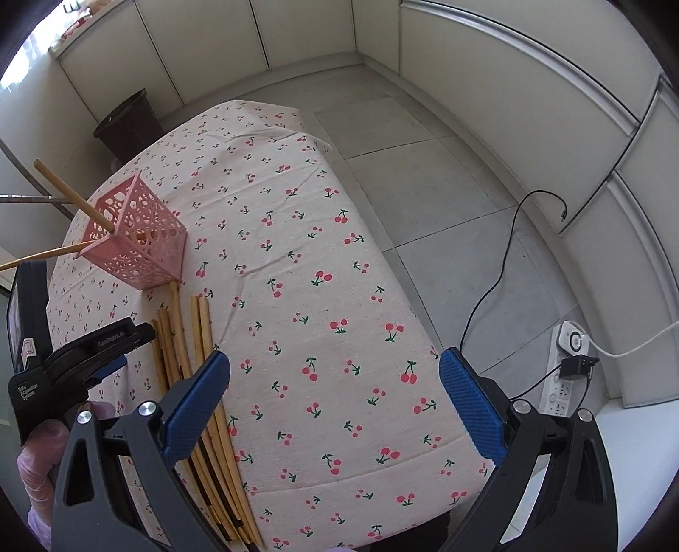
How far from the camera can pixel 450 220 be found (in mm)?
537

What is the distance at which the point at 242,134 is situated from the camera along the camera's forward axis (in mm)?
321

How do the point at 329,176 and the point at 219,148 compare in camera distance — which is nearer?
the point at 329,176

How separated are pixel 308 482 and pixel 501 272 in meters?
0.518

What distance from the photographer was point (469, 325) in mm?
443

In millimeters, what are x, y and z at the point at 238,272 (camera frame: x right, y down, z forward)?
(-92, -8, 237)

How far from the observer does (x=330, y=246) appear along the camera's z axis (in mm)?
237

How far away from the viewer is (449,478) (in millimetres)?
145

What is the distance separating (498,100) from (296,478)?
0.719 m

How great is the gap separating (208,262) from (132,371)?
0.153m

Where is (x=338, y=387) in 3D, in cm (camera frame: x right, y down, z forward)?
(0.2, 8.1, 18.8)

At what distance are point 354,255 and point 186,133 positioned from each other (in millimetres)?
398

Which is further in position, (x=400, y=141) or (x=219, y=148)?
(x=400, y=141)

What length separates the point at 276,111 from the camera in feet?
1.310

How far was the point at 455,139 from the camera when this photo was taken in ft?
2.131

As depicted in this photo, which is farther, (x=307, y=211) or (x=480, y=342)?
(x=480, y=342)

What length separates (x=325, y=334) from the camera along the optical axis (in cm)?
20.5

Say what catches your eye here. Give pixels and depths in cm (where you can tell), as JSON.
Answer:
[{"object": "white power strip", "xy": [559, 396]}, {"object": "black cable", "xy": [497, 282]}, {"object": "cream cloth", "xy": [323, 272], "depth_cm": 22.7}]
